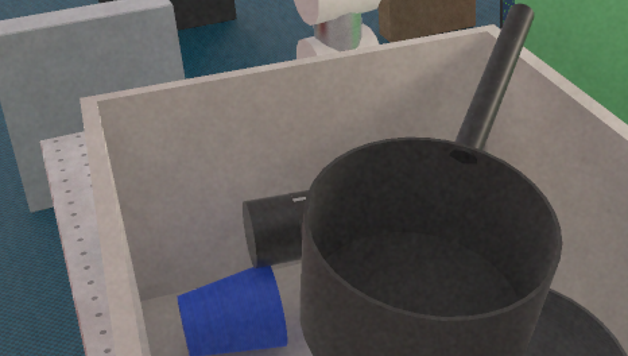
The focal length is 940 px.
farther from camera: point [291, 318] or point [512, 49]? Tell me briefly.
Answer:
It's point [291, 318].
In this picture, how far from the camera is the cup at [233, 314]? Roughly is fine. Tell me briefly.
Answer:
Looks like 817 mm.
How much further away from here is point [166, 278] than the pot at [429, 258]? Roughly is fine. Tell me briefly.
Answer:
Close to 229 mm.
Report the point-to-point distance between point [82, 92] and the cup at [233, 314]. Roughly is fine. Tell me briefly.
Answer:
Approximately 2122 mm.
